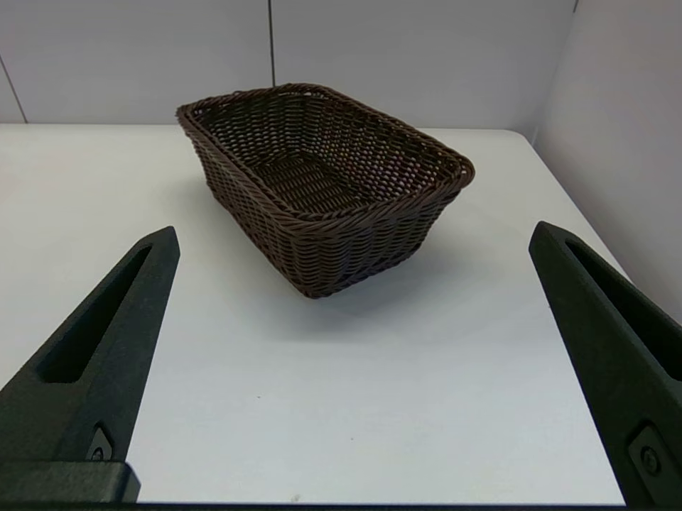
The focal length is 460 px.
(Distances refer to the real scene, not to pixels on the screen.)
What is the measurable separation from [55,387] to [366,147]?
18.35 inches

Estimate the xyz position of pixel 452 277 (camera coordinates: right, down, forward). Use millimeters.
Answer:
(97, 19, 409)

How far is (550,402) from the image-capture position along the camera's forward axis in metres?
0.309

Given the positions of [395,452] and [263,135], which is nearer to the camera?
[395,452]

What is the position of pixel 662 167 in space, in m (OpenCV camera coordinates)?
(0.294, -0.080, 0.438)

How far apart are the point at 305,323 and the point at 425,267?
127mm

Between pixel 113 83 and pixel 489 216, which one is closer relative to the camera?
pixel 489 216

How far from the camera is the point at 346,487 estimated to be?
25.8cm

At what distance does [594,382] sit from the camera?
0.094m

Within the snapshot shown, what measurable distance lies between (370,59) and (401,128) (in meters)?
0.212

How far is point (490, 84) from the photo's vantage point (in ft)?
2.120

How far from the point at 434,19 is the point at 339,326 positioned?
44.3 centimetres

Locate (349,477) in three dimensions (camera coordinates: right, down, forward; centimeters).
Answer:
(0.4, 12.8, 26.3)

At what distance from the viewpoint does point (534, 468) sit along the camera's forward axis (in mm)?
272

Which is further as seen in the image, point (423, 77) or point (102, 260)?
point (423, 77)

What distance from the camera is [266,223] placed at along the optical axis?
36.9cm

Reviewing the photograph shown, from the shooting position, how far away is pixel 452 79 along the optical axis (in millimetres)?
642

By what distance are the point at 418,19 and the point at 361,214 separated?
1.263ft

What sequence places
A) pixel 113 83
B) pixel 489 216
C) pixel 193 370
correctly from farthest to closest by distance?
pixel 113 83
pixel 489 216
pixel 193 370

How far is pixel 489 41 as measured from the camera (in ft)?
2.002

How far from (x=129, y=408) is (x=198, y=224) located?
40.1 centimetres

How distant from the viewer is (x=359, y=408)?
0.985 ft

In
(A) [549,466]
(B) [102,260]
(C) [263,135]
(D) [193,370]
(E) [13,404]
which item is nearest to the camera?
(E) [13,404]
